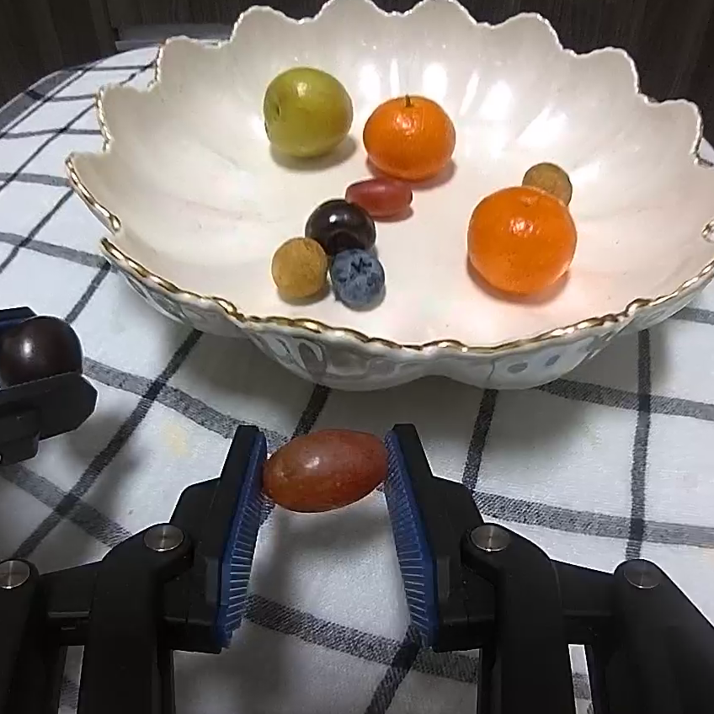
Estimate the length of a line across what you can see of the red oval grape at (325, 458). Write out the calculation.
Actual size ≈ 1.9 cm
Edge pixels: (325, 429), (325, 511)
Apparent size = 511 - 429 = 82 px
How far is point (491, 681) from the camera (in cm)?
5.0
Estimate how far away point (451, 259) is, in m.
0.220
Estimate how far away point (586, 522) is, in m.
0.143
